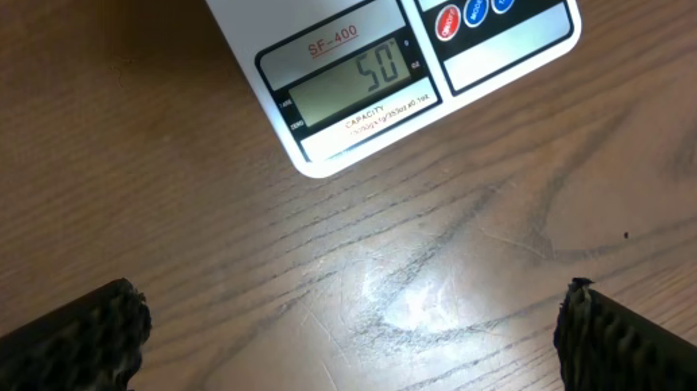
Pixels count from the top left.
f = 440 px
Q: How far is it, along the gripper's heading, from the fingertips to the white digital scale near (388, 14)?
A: Around 12.5 cm.
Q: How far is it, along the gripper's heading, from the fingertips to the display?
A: Around 11.5 cm.
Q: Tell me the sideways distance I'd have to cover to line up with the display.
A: Left: 0.2 cm.
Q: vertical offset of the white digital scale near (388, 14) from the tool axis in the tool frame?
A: Up: 4.5 cm.
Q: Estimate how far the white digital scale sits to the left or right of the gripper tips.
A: Right: 1.3 cm.
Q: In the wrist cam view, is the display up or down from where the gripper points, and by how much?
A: Up: 1.8 cm.
